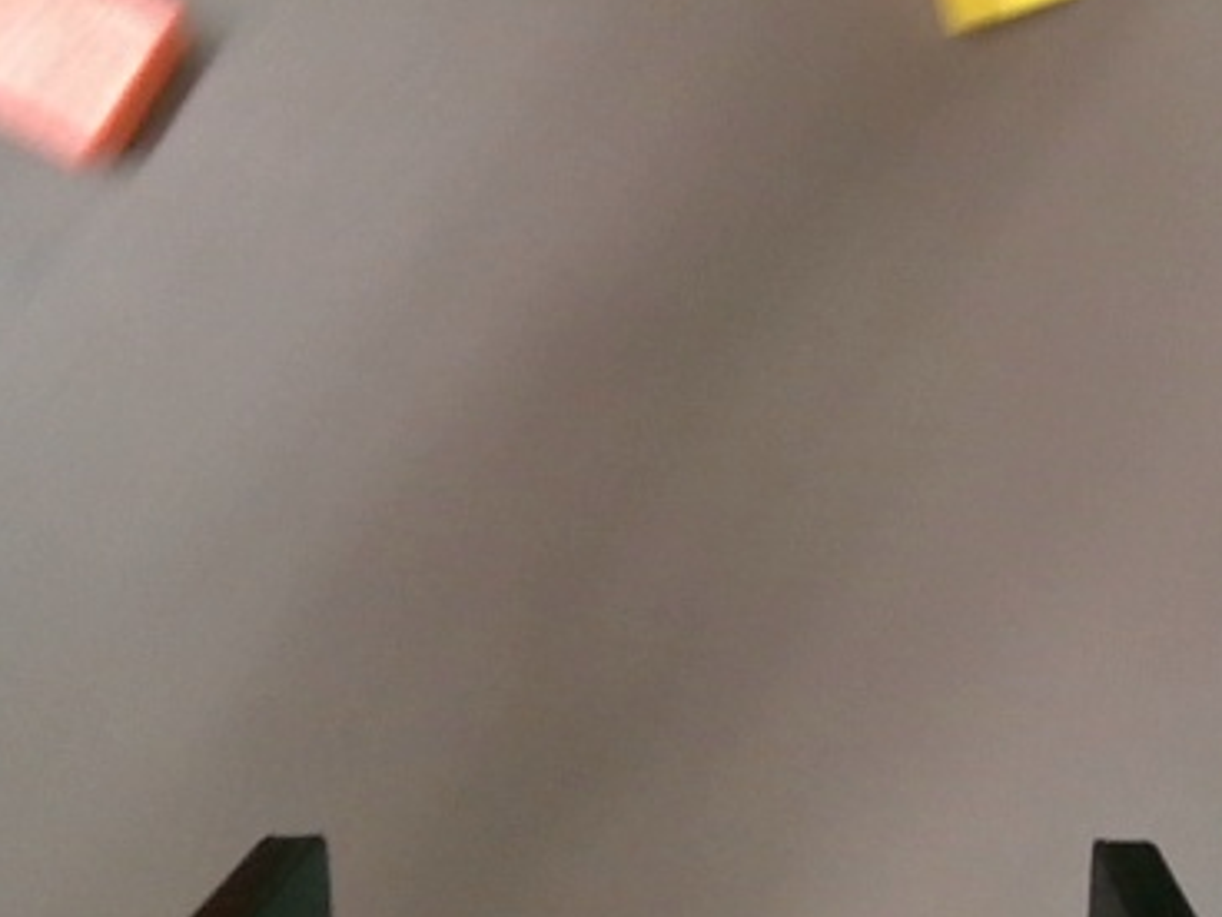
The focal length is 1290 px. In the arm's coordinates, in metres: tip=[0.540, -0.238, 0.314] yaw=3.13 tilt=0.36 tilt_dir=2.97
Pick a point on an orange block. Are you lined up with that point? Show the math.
Orange block: at (51, 48)
Where the gripper would land: (456, 440)
Gap right in the picture ≈ -0.112 m
Gap up in the picture ≈ 0.131 m
Picture right, in the arm's axes = (cos(yaw), sin(yaw)) = (cos(3.13), sin(3.13)) = (-1.000, 0.012)
Picture up, in the arm's axes = (-sin(yaw), cos(yaw)) = (-0.012, -1.000)
Move = gap right * picture right + gap up * picture up = -0.112 * (-1.000, 0.012) + 0.131 * (-0.012, -1.000) = (0.110, -0.132) m
New position = tip + move = (0.540, -0.238) + (0.110, -0.132) = (0.650, -0.370) m
Length of the move = sqrt(0.110^2 + (-0.132)^2) = 0.172 m
Lined up (within 0.02 m)? 0.172 >= 0.02, so no
